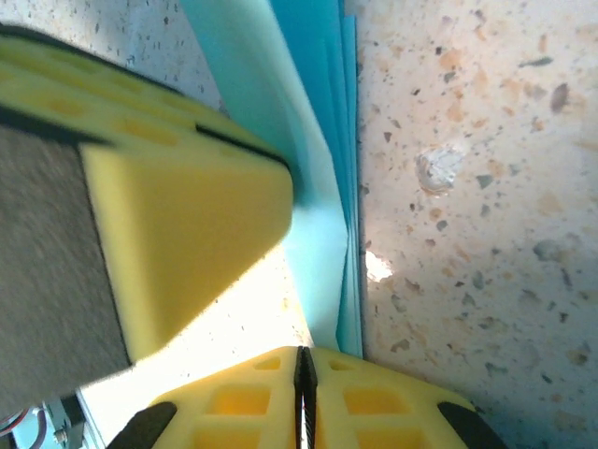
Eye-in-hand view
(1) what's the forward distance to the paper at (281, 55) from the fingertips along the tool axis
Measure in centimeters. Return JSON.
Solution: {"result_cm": 1.4}
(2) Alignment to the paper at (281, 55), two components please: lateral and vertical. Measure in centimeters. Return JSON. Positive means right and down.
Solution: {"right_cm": -0.5, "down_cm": -7.1}
